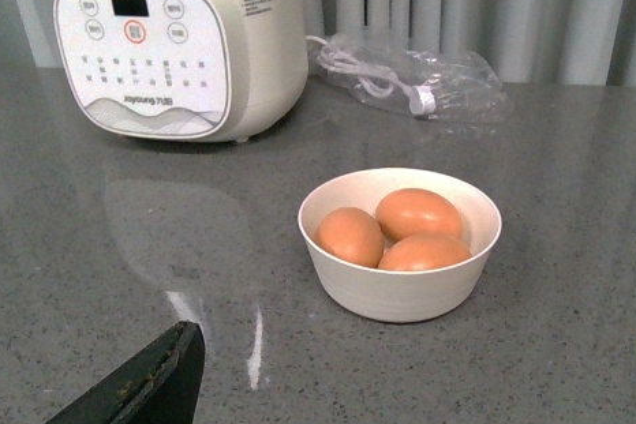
(1) How much further along its pointing direction must the tool tip go to reach the level of the white bowl at column 404, row 284?
(A) 14.9 centimeters
(B) 6.3 centimeters
(C) 4.1 centimeters
(D) 9.7 centimeters
Solution: (A) 14.9 centimeters
